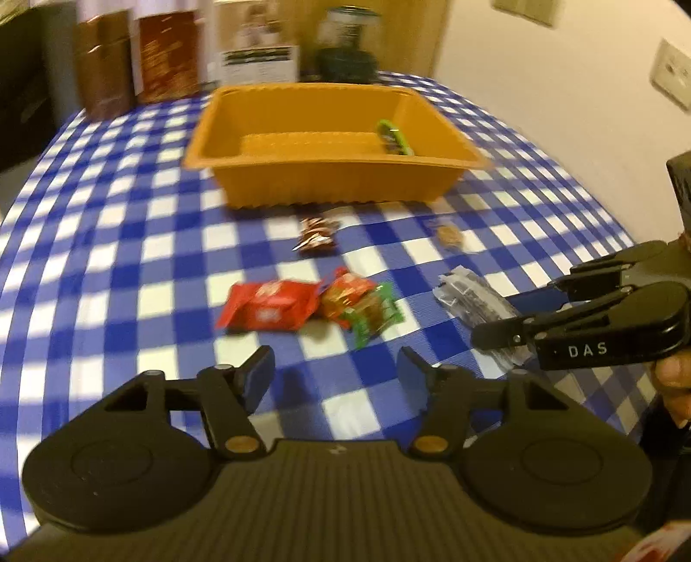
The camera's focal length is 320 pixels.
Question: What's the straight distance from the small dark red packet at (x=274, y=305) over to the brown canister at (x=109, y=90)?
A. 19.7 in
B. 41.6 in
Answer: A

Question: Need to know the nearer one: the green-edged snack at (x=375, y=311) or the orange plastic tray at (x=272, y=143).
A. the green-edged snack
B. the orange plastic tray
Answer: A

Question: How wide does the small dark red packet at (x=274, y=305) measure?
A. 0.7 in
B. 1.2 in
Answer: B

Question: Which of the small dark red packet at (x=274, y=305) or the brown canister at (x=109, y=90) is the shorter distance from the camera?
A. the brown canister
B. the small dark red packet
Answer: B

